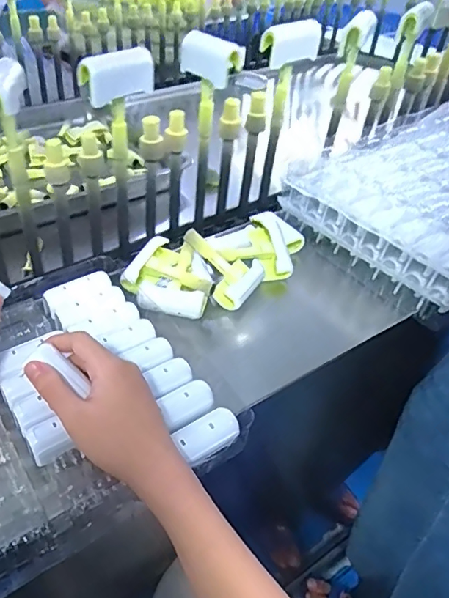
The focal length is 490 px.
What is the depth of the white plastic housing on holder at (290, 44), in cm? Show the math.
Opposite edges: (259, 49), (321, 33)
Physical size ≈ 7.5 cm
Apparent size = sqrt((321 - 259)^2 + (49 - 33)^2) = 64 px
Distance from the camera = focal length * physical size / apparent size = 490 * 7.5 / 64 = 57.4 cm
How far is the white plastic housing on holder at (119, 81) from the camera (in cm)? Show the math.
Opposite edges: (78, 85), (154, 69)
Physical size ≈ 7.5 cm
Apparent size = sqrt((154 - 78)^2 + (85 - 69)^2) = 78 px
Distance from the camera = focal length * physical size / apparent size = 490 * 7.5 / 78 = 47.1 cm
